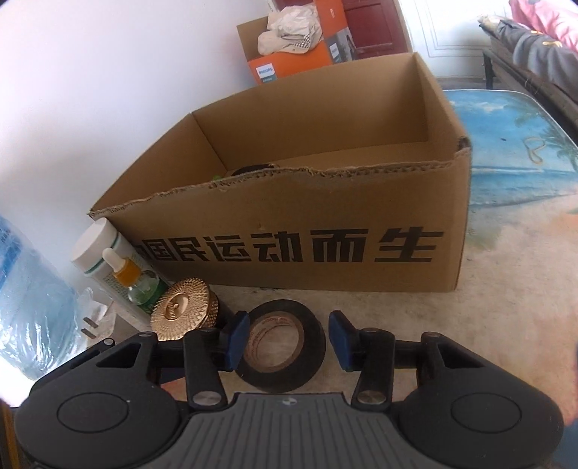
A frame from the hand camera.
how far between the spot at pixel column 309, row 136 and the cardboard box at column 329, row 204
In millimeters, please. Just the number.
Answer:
231
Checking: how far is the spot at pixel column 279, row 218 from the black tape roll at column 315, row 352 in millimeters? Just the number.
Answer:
84
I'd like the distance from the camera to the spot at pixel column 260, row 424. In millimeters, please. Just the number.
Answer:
48
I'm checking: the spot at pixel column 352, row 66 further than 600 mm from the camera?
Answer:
No.
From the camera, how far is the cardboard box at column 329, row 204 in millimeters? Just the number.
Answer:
133
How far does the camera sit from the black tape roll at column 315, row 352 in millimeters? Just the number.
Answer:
161
